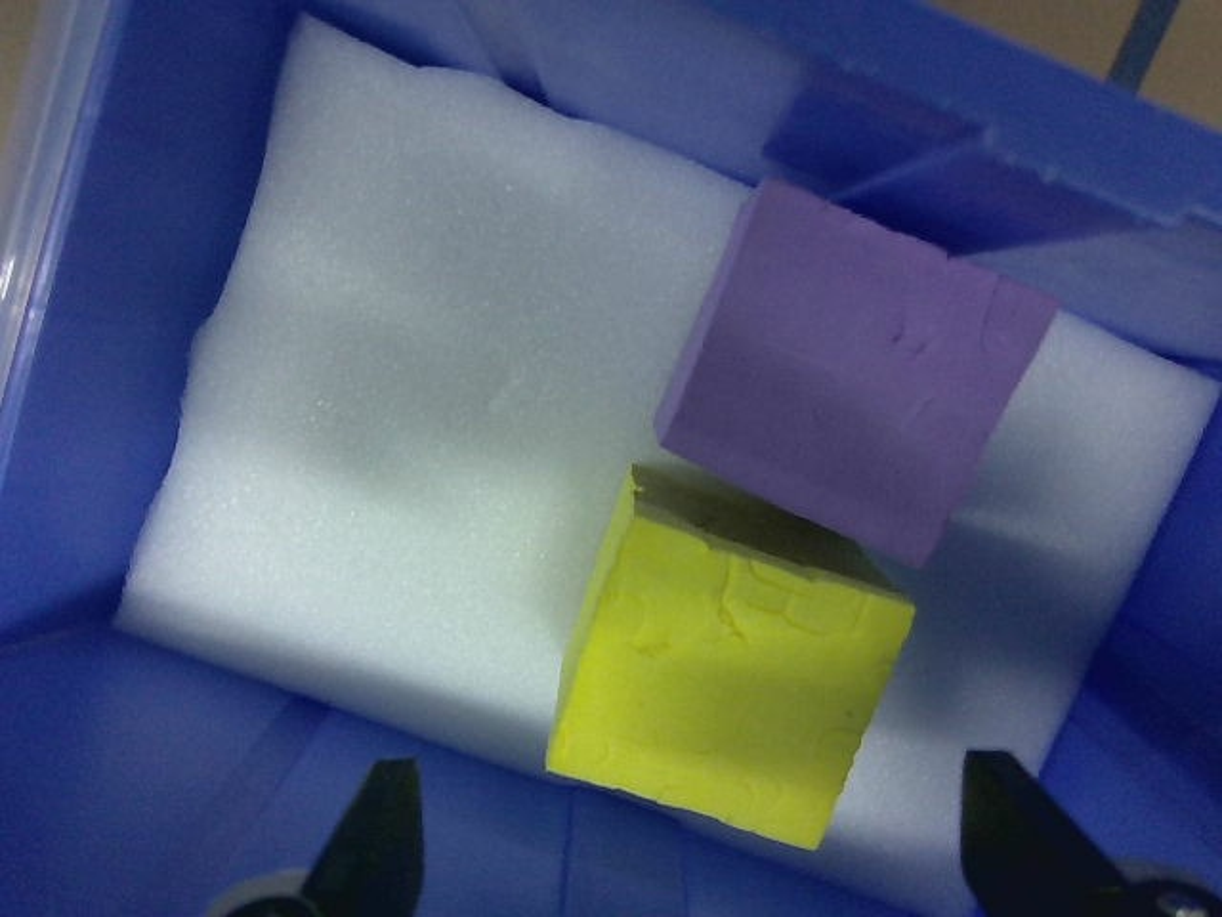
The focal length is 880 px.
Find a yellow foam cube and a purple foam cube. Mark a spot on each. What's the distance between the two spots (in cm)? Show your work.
Yellow foam cube: pixel (732, 682), depth ≈ 18.2 cm
Purple foam cube: pixel (842, 383), depth ≈ 16.9 cm
Difference in the image plane ≈ 6.4 cm
Depth difference = 18.2 - 16.9 = 1.3 cm
Distance = √(difference in the image plane² + depth difference²) = √(6.4² + 1.3²) = 6.5 cm
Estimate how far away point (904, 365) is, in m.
0.169
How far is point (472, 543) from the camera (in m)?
0.237
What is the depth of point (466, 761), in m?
0.244
